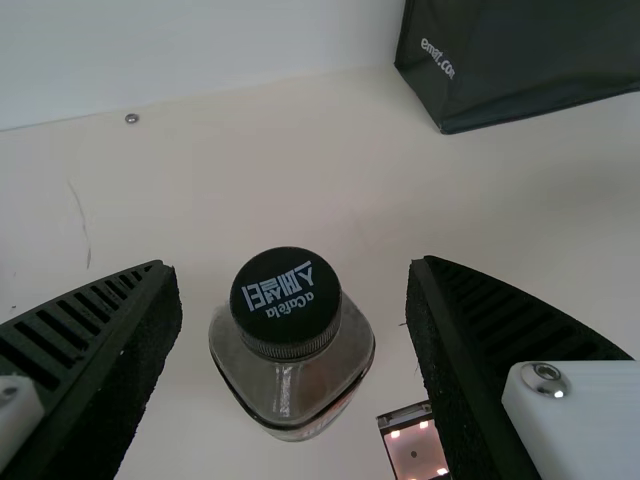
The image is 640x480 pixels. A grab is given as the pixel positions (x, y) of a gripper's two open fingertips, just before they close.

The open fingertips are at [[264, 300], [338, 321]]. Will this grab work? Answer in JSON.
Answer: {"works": false, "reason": "too_narrow"}

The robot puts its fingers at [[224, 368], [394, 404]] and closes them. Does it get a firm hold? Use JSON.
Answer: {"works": false, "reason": "slips"}

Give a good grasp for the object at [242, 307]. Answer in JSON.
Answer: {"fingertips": [[261, 249], [300, 442]]}

